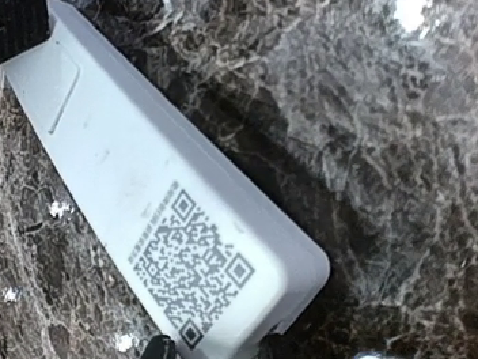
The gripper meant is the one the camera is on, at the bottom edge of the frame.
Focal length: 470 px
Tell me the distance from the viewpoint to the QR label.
9.3 centimetres.

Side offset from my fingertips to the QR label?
0.6 centimetres left.

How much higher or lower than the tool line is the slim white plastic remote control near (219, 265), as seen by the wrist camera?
2.2 centimetres up.

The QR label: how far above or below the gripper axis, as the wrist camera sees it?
1.8 centimetres up.

